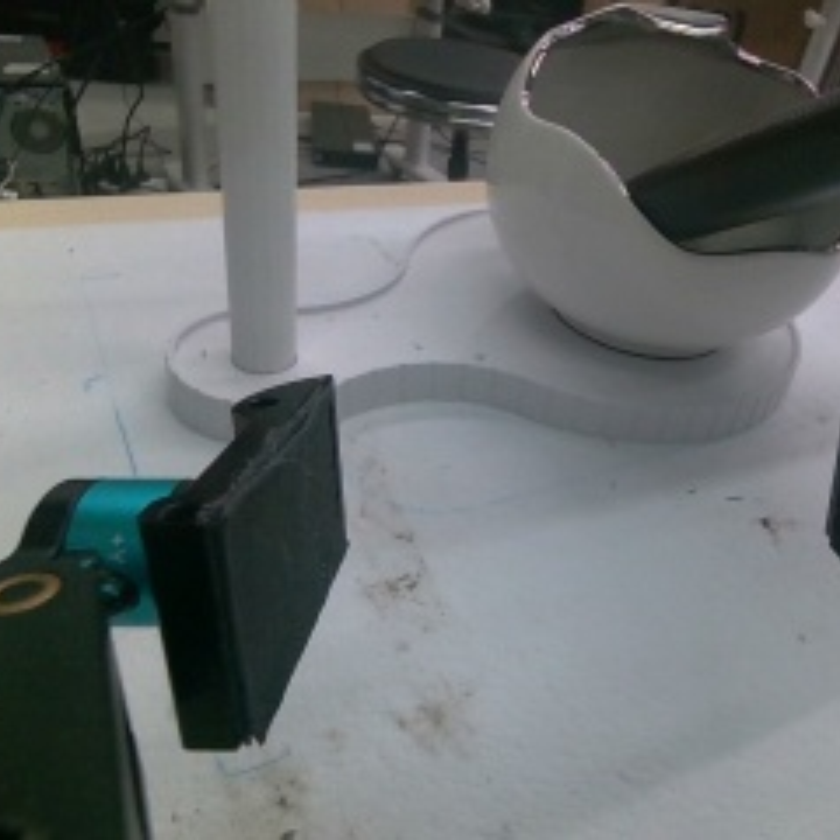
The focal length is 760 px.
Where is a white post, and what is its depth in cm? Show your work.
Pixel: (257, 43)
Opposite edges: (222, 187), (295, 187)
Size in the image = 295 − 222 = 73 px
Actual size ≈ 1.9 cm
Depth = focal length × actual size / size in the image = 760 × 1.9 / 73 = 19.8 cm
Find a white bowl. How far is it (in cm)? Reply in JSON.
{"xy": [638, 85], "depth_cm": 29.6}
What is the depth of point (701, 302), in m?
0.246
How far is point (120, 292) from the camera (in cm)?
28.6
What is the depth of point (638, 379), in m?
0.276
